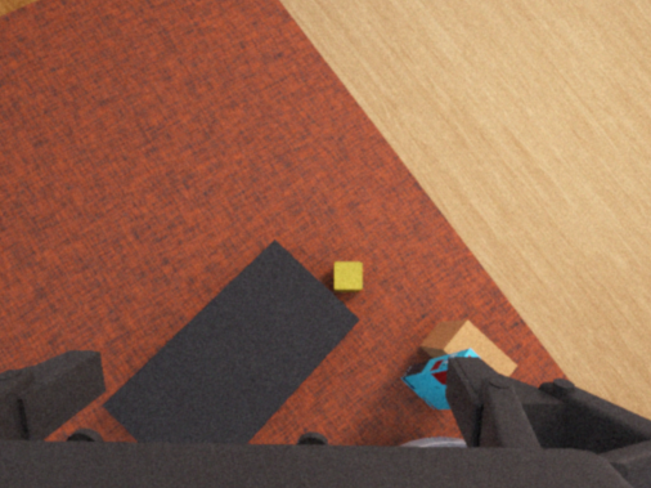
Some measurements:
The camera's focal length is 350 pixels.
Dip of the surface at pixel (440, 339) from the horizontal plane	90°
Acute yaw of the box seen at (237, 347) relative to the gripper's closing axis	48°
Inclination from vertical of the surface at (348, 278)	90°
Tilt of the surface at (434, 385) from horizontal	73°
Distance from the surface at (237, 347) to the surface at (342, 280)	106 mm
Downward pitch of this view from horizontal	76°
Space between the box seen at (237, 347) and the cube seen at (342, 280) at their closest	5 mm
